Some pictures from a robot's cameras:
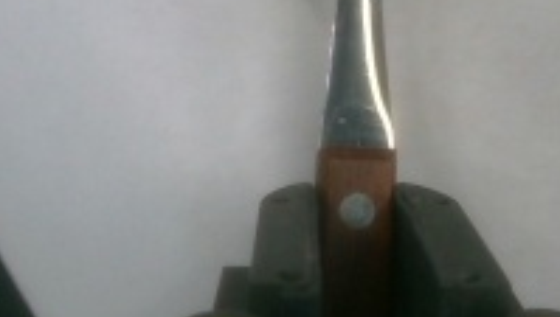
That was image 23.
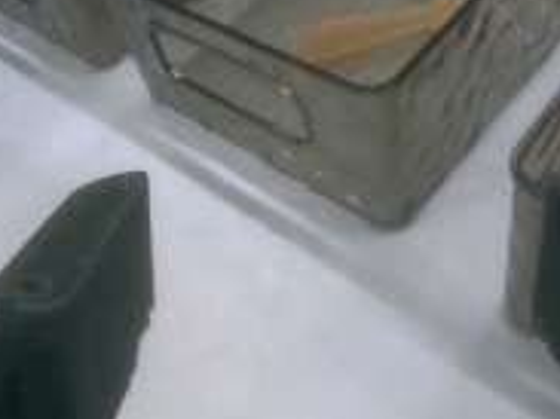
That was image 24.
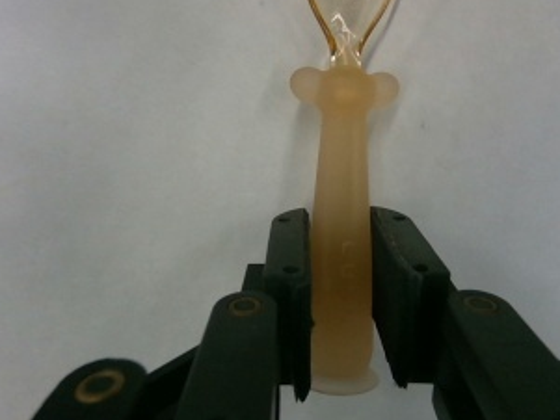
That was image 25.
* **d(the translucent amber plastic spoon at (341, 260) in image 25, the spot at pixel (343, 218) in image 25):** 0.01 meters
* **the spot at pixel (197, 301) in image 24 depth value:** 0.25 meters
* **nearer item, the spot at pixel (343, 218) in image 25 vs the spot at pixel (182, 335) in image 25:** the spot at pixel (343, 218) in image 25
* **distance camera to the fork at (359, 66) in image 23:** 0.09 meters
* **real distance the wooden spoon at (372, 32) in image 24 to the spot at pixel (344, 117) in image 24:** 0.11 meters
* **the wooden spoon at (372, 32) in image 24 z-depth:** 0.30 meters
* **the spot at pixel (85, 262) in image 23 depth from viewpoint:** 0.13 meters
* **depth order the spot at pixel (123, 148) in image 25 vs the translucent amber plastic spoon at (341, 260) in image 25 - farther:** the spot at pixel (123, 148) in image 25
